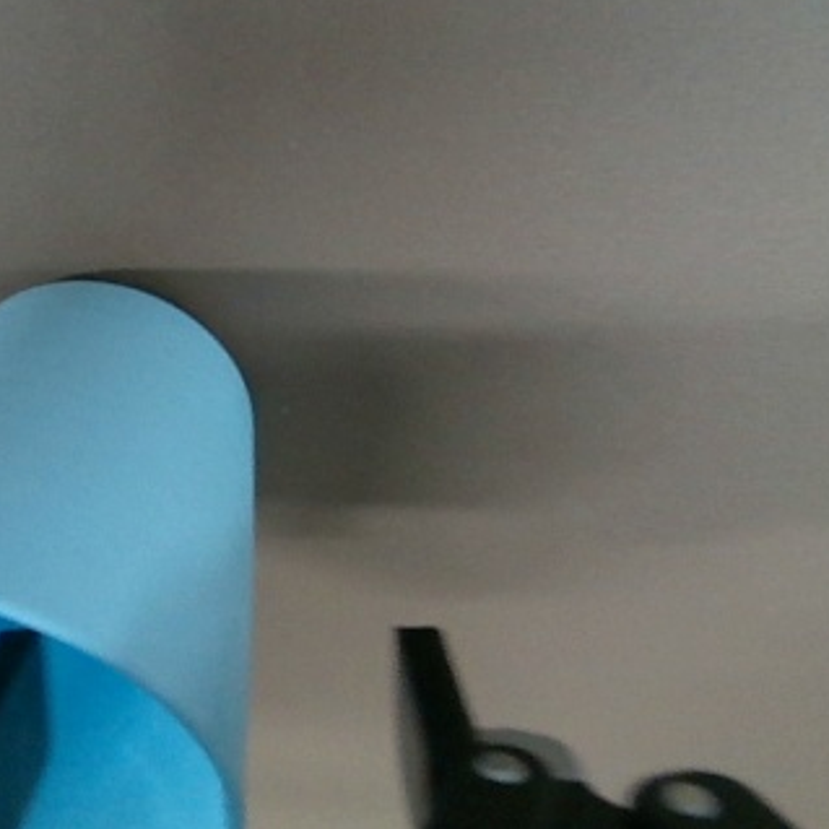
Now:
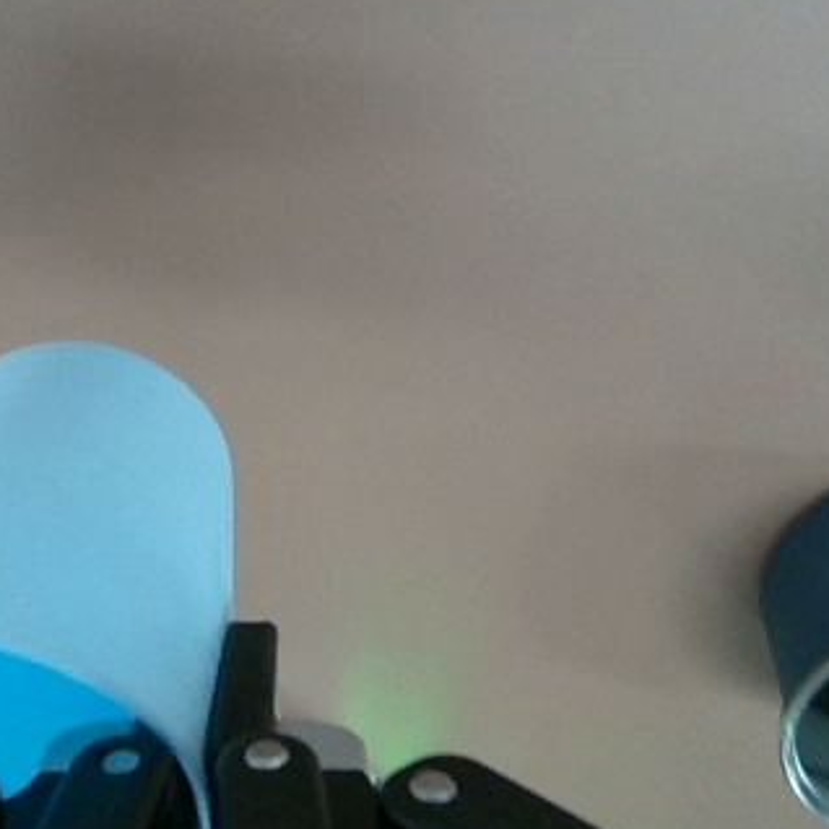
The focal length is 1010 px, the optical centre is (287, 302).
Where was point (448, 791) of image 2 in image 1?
on the gripper
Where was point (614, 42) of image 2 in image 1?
[680, 435]
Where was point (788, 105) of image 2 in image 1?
out of view
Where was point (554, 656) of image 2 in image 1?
out of view
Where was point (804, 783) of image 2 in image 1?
out of view
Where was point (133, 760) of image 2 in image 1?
on the gripper
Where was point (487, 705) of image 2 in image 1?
out of view
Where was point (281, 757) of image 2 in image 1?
on the gripper
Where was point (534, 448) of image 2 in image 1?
out of view
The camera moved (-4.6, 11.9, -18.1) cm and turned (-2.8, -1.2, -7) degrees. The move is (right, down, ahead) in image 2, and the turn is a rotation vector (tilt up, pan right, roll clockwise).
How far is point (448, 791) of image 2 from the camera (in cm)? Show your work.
In image 1: it moves with the camera, so can't triangulate
Depth by eye ~ 10.6 cm
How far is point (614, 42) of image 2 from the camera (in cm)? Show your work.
In image 1: (680, 435)
Lens distortion: small
With the camera's turn undone = (680, 435) rotated by (2.8, 1.2, 7) degrees = (686, 434)
Disparity in y = 434 - 42 = 392 px
Pixels from centre = 434 - 302 = 132 px
Depth = (focal length * move down - pixels from centre * move ahead) / disparity = (1010 * 11.9 - 132 * (-18.1)) / 392 = (12019 - (-2389.2)) / 392 = 14408.2 / 392 = 36.8 cm
